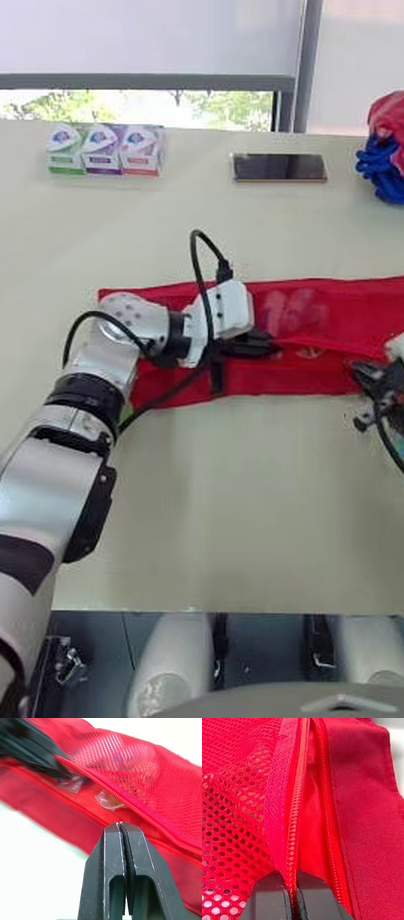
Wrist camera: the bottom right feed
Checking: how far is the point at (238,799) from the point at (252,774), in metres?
approximately 0.015 m
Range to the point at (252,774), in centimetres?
approximately 13.4 cm
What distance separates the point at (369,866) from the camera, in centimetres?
approximately 12.5 cm
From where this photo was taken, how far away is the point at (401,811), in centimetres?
approximately 15.4 cm
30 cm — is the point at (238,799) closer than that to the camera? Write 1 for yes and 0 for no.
1
